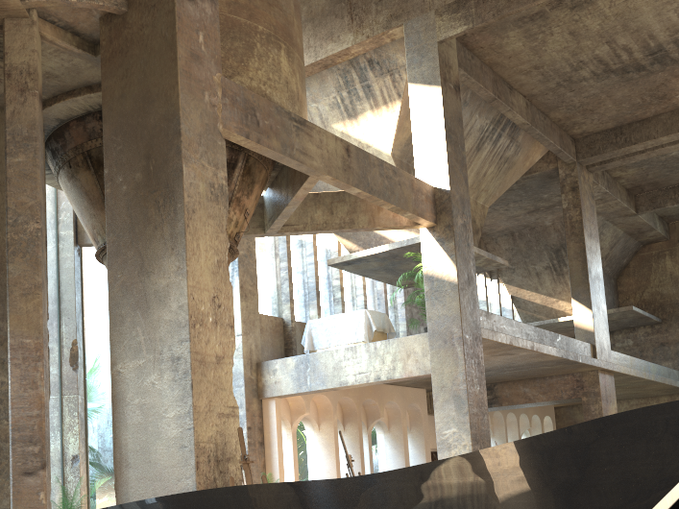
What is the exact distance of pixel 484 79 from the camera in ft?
55.3

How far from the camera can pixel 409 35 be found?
15260 millimetres

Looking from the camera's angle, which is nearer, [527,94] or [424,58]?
[424,58]

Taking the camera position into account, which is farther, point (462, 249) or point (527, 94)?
point (527, 94)

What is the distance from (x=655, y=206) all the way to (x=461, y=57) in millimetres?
11432

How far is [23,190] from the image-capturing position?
26.9ft

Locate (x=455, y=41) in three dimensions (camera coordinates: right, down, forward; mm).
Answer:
(1988, -3625, 15554)

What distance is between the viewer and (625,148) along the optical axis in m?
20.3

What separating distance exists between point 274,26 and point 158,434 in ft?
20.0

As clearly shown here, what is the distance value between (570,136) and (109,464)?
40.8 metres

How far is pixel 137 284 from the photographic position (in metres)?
7.99

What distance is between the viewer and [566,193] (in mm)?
20876

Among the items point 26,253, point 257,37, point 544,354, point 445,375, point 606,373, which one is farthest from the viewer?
point 606,373

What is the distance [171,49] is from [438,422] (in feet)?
25.1

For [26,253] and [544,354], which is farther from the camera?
[544,354]

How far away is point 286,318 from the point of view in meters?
17.5

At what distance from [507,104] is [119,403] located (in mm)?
12017

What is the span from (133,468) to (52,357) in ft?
107

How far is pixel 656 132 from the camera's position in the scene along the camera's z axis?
65.6 ft

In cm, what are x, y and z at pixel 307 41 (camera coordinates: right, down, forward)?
(-62, -392, 1656)

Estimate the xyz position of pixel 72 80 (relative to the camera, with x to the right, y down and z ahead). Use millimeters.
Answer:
(-3146, -2033, 10168)

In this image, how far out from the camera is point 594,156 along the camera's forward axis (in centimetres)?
2068

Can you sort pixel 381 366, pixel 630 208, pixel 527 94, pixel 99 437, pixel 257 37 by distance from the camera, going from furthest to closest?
pixel 99 437 > pixel 630 208 > pixel 527 94 > pixel 381 366 > pixel 257 37
